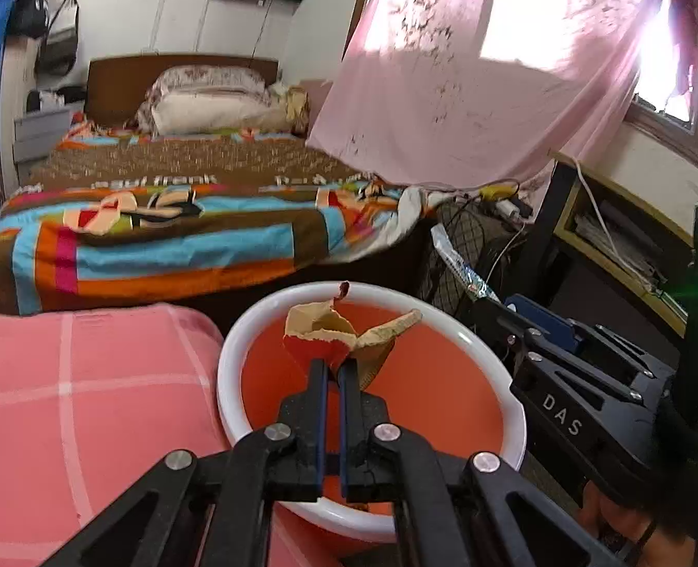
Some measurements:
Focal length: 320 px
Depth estimate for pixel column 261, row 508, please. Use a full sentence.
From where the picture was taken, pixel column 261, row 508 is about 51 mm away.
Which is closer to where the photo was taken from, pixel column 186, row 122 or pixel column 207, row 348? Use a full sentence.
Out of pixel column 186, row 122 and pixel column 207, row 348, closest to the camera is pixel column 207, row 348.
pixel column 416, row 55 vs pixel column 208, row 436, which is further away
Use a full sentence.
Of pixel column 416, row 55 and pixel column 208, row 436, the camera is farther from pixel column 416, row 55.
Is pixel column 78, row 229 further back in the scene than pixel column 363, row 173? Return a boolean.
False
